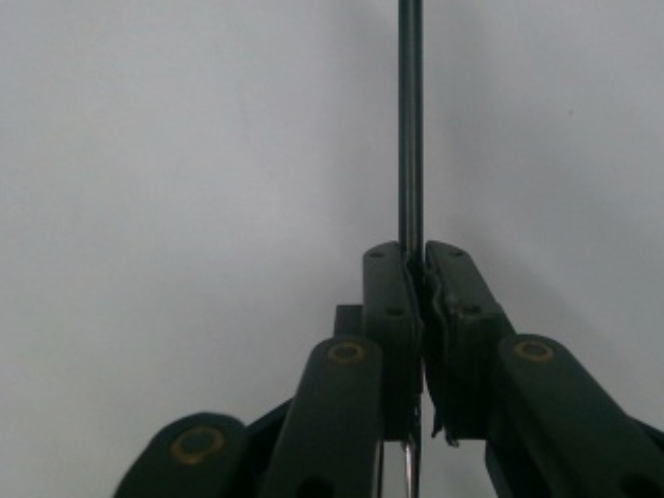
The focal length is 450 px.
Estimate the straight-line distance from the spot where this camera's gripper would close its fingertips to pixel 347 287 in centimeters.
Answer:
3.2

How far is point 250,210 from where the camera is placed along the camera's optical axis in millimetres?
143

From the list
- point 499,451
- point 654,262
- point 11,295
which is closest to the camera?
point 499,451

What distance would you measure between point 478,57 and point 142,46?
0.342 ft

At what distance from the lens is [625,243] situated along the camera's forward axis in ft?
0.43

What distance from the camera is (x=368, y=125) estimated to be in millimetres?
139

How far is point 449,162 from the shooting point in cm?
13.6

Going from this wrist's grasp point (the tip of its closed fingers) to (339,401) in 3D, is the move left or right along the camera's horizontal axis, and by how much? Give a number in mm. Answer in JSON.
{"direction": "left", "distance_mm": 18}

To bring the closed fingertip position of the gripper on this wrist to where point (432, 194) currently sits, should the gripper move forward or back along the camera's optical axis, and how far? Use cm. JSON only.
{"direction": "forward", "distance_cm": 2.6}

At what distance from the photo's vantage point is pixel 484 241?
13.5 centimetres

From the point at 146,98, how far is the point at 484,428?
13.4 cm

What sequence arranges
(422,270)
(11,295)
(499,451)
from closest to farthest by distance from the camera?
(499,451) < (422,270) < (11,295)

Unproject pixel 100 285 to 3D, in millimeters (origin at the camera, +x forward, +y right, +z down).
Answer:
(148, -72, 11)

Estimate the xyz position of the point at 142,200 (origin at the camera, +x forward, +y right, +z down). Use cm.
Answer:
(14.6, -5.9, -1.5)

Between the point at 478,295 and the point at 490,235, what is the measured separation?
2.47 inches

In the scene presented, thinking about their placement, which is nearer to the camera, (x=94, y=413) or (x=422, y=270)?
(x=422, y=270)

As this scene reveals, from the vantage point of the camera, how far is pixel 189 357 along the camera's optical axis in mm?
145

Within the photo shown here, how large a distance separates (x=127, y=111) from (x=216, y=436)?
122mm

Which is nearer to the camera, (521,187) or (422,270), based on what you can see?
(422,270)

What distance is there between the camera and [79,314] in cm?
14.9

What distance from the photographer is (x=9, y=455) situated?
15.2cm

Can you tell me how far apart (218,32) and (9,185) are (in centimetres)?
8.1

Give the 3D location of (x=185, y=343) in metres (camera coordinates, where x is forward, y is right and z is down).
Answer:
(0.145, -0.045, 0.030)

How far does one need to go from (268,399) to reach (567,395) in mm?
103

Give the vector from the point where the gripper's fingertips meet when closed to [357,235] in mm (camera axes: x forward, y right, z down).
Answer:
(28, -11, -11)

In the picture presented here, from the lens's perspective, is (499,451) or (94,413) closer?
(499,451)

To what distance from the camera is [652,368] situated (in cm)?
13.1
